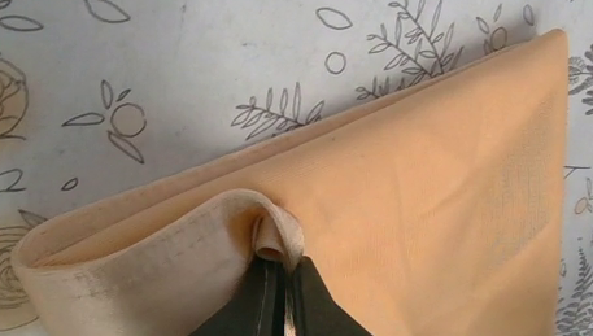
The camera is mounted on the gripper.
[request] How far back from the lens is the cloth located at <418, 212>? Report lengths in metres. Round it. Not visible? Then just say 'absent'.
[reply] 0.18
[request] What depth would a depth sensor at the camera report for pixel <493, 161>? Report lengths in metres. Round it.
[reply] 0.19
